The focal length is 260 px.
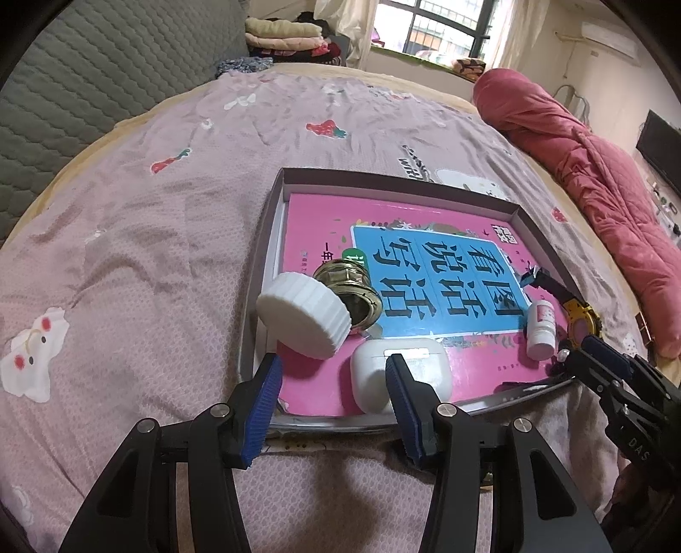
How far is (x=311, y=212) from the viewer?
236 millimetres

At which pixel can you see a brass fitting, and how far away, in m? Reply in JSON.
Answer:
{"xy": [349, 285], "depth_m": 0.142}

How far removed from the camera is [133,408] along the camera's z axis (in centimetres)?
10.3

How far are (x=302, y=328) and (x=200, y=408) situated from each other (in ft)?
0.24

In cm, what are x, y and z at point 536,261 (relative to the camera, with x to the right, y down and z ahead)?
(24.0, -3.7, 24.7)

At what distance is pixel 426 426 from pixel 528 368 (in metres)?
0.16

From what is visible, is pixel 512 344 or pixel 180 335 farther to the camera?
pixel 512 344

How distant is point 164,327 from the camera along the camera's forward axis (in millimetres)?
146

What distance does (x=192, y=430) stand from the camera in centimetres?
6.1

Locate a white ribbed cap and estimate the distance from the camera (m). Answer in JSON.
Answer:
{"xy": [304, 317], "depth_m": 0.118}

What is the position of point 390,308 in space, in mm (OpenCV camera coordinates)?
(37, 12, 181)

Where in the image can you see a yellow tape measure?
(583,323)

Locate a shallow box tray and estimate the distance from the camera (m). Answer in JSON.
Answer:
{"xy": [400, 181], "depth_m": 0.253}

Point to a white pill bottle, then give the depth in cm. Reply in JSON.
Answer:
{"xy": [541, 330], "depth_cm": 16.1}

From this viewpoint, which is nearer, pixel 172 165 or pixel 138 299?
pixel 138 299

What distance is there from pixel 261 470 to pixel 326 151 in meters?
0.37

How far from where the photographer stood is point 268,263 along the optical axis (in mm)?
181

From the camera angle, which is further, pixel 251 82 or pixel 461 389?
pixel 251 82

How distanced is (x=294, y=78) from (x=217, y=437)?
3.059 ft

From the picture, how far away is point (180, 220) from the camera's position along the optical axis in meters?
0.20

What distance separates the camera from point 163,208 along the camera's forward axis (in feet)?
0.68

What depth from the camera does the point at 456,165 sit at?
0.39 m

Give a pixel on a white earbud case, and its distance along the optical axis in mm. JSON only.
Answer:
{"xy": [370, 373], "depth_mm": 130}
